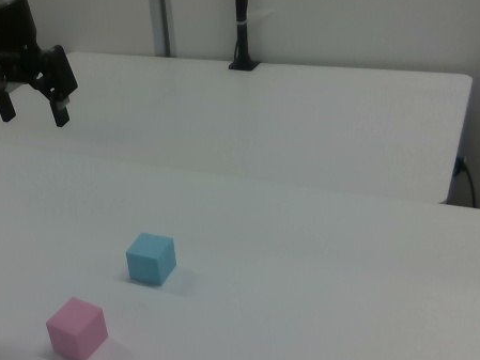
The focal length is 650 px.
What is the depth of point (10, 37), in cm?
76.7
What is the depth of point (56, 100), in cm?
81.9
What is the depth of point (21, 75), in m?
0.805
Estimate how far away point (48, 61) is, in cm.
77.8
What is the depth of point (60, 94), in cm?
80.0
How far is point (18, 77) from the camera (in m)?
0.819
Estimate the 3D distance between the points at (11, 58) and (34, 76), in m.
0.036
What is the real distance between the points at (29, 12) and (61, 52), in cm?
6.1
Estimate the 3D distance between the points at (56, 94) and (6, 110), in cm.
10.3
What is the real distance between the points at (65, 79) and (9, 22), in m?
0.097
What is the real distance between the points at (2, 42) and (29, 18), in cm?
4.5
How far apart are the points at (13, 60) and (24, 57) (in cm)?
1.9
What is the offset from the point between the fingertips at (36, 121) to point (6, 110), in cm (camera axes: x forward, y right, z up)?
1.1, -4.2, 1.6
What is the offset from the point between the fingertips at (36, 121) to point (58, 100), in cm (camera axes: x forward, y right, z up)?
-5.1, 3.6, 1.9
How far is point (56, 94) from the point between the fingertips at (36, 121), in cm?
7.2
